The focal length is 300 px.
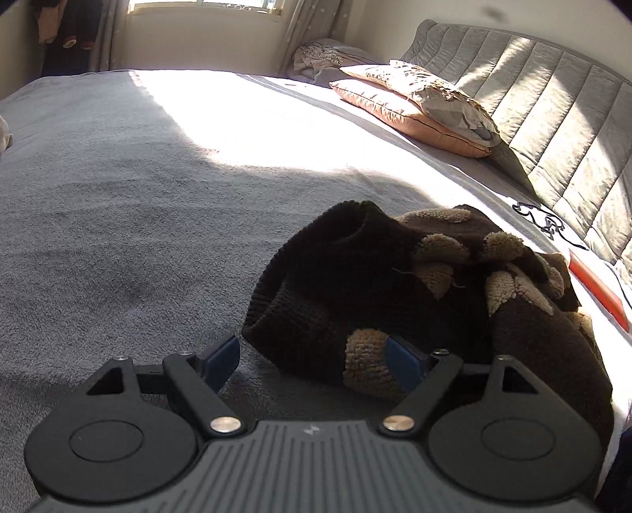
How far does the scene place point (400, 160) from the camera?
1.861 feet

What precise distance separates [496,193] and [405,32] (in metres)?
1.78

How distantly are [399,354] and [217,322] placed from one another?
0.382 ft

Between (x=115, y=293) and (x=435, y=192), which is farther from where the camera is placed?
(x=435, y=192)

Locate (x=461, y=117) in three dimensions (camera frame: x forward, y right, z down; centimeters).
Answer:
(71.3, 45.1, -44.9)

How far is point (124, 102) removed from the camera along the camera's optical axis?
555 mm

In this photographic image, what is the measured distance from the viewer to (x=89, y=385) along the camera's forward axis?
0.230 ft

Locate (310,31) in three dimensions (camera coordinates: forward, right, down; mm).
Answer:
(1766, -1, -1860)

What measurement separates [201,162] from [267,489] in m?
0.38

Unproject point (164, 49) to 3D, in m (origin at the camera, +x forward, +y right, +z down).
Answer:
(1.592, -1.138, -1.687)

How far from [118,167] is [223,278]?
0.24 m

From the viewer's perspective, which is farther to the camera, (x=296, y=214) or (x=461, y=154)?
(x=461, y=154)

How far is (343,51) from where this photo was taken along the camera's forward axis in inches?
63.56

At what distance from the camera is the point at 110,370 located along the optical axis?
0.08 metres

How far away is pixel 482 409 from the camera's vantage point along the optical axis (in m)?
0.06

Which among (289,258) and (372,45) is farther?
(372,45)

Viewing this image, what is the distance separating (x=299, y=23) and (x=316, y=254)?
249.4 centimetres

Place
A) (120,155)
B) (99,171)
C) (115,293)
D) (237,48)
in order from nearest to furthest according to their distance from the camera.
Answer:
(115,293) < (99,171) < (120,155) < (237,48)

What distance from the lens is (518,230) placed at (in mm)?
476

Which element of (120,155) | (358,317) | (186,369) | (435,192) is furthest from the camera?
(435,192)

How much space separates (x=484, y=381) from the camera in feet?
0.26

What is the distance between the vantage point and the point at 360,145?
0.58 meters

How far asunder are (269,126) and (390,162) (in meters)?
0.25
